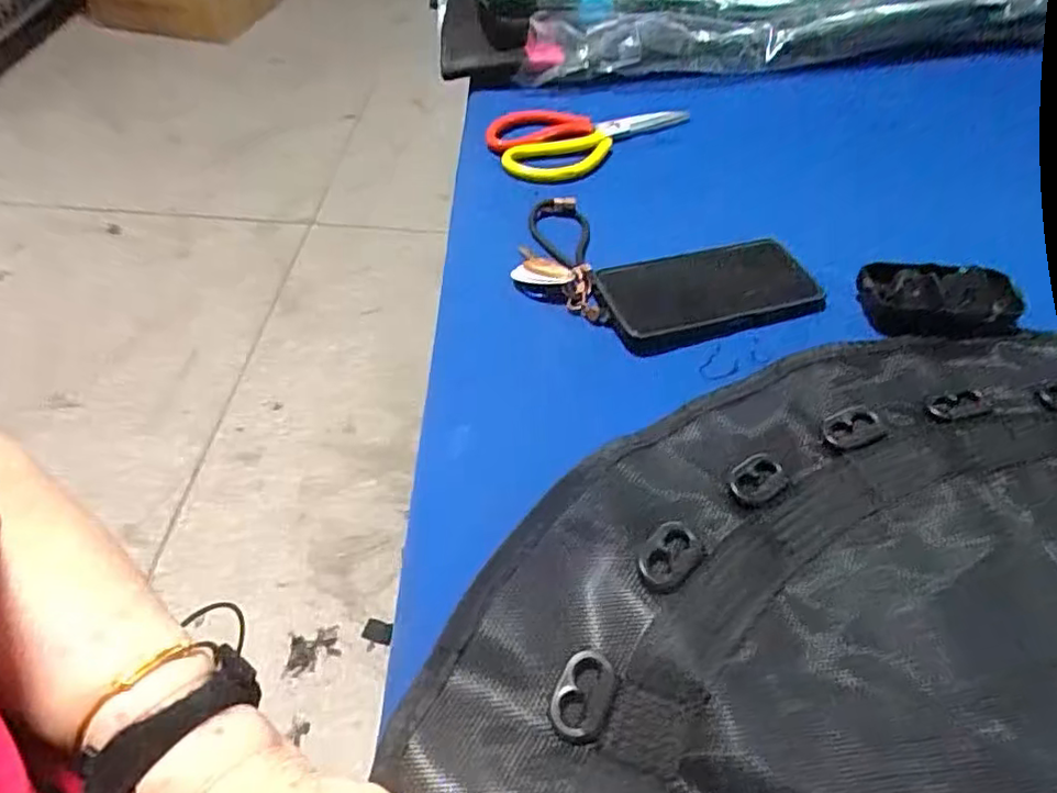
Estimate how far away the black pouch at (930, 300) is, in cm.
50.4
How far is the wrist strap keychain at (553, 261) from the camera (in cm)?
53.4
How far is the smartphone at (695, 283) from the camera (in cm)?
51.4
